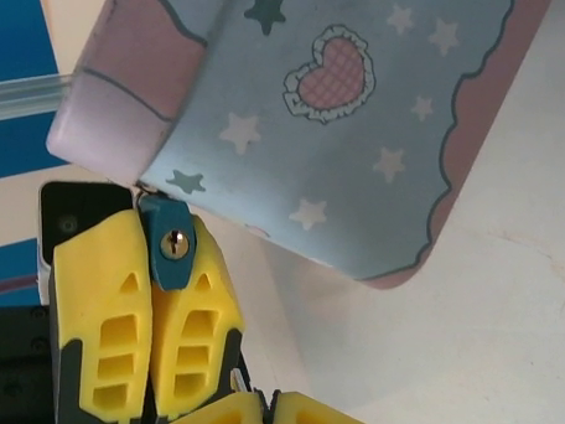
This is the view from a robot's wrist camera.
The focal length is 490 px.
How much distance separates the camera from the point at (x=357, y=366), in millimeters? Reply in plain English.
The point at (x=357, y=366) sits 308 mm from the camera.
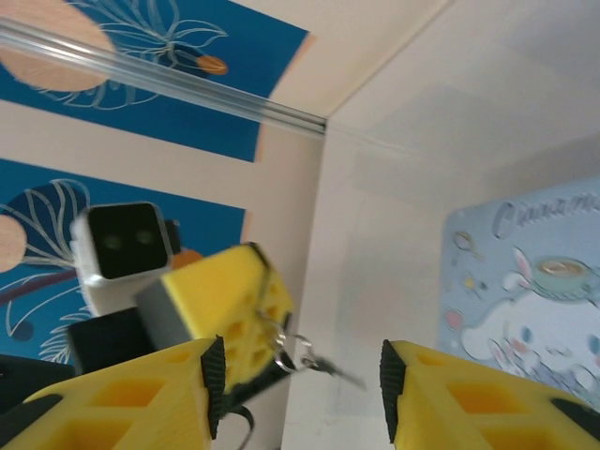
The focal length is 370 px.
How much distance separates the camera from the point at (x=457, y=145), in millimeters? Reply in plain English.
The point at (x=457, y=145) sits 395 mm from the camera.
